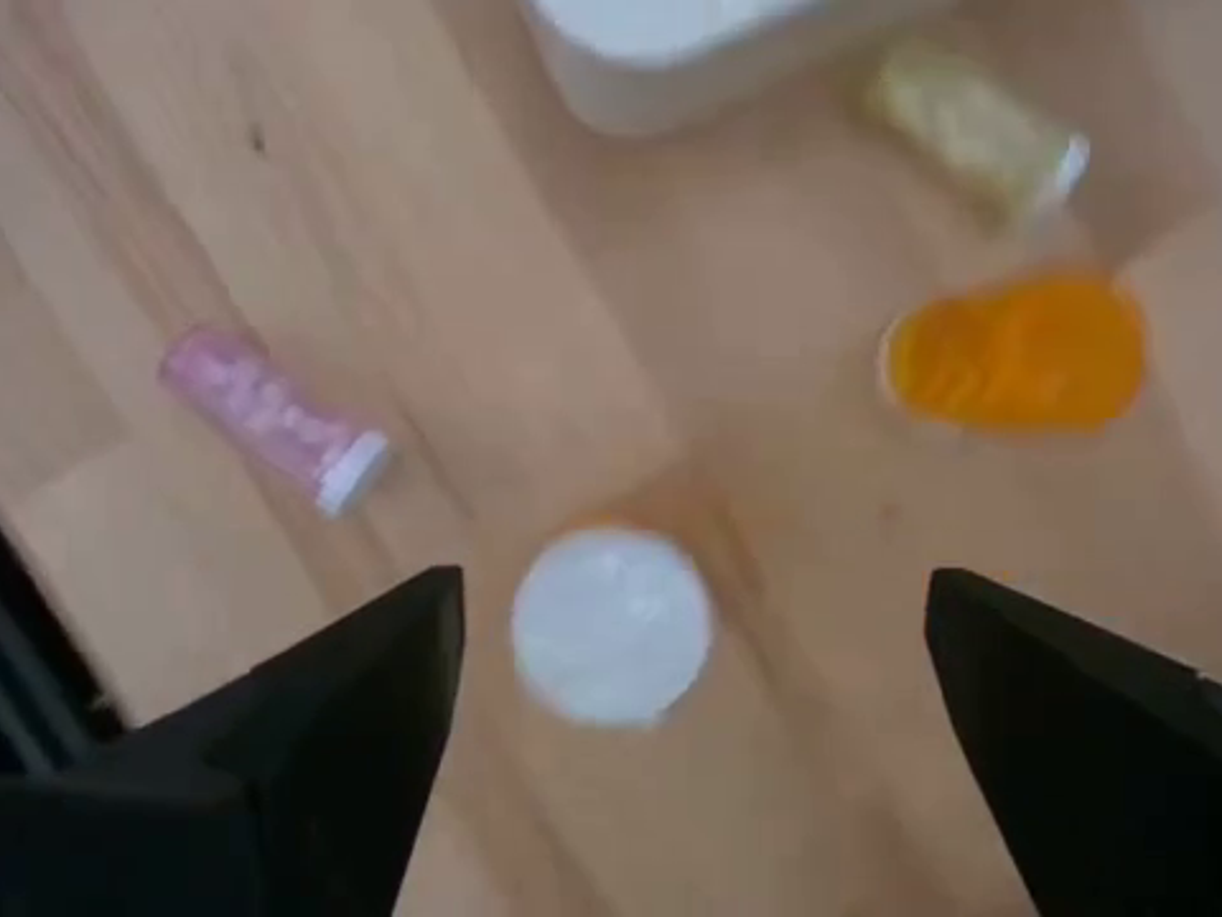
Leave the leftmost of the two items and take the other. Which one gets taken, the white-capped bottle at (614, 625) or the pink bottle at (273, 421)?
The white-capped bottle
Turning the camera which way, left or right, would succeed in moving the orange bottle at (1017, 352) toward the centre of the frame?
Right
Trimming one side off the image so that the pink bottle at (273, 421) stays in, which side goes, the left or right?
Right
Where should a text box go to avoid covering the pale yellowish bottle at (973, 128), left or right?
Left
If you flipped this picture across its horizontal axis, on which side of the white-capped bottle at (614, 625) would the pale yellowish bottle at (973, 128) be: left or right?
Right
